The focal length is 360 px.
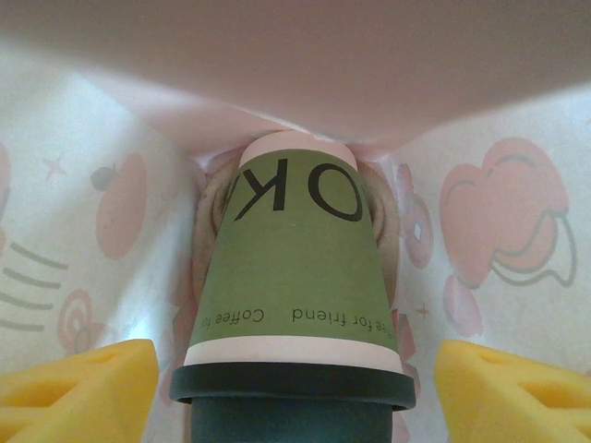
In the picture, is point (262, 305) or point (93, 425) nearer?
point (93, 425)

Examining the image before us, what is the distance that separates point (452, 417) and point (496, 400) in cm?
2.2

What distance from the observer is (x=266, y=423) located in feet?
0.283

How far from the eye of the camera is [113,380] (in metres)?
0.073

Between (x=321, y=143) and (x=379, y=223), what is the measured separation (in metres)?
0.039

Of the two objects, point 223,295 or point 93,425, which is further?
point 223,295

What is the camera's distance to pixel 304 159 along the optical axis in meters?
0.133

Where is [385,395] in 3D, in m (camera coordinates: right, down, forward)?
(0.024, 0.044, 0.091)

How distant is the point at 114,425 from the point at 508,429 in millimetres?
76

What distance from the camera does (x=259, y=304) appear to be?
0.102 m

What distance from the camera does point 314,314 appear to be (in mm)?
99

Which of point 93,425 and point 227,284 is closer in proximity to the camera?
point 93,425

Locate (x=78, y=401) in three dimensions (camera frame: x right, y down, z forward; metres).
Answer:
(-0.037, 0.031, 0.062)

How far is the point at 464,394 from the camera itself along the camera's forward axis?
7.9 centimetres

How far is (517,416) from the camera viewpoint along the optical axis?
0.062 metres

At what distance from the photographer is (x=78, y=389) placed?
66mm

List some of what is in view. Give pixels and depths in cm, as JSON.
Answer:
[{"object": "takeout coffee", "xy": [291, 268], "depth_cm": 10.7}]

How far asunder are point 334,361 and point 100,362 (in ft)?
0.178
